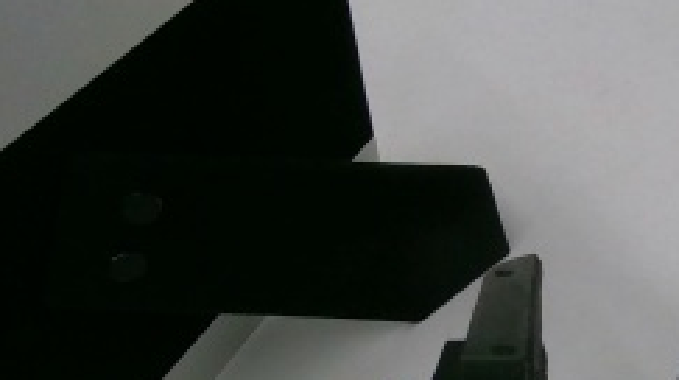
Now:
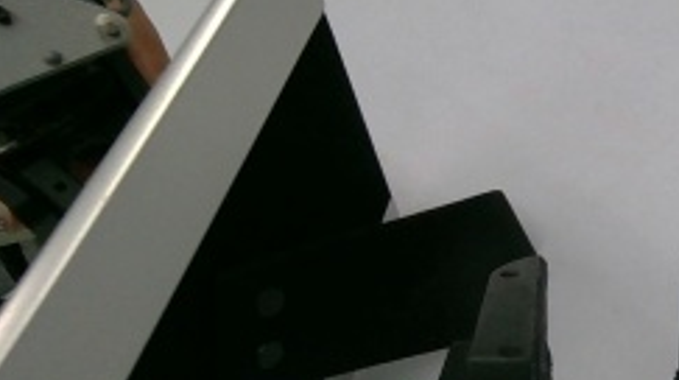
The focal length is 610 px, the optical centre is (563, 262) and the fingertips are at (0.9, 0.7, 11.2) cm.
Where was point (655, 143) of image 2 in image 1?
[656, 144]
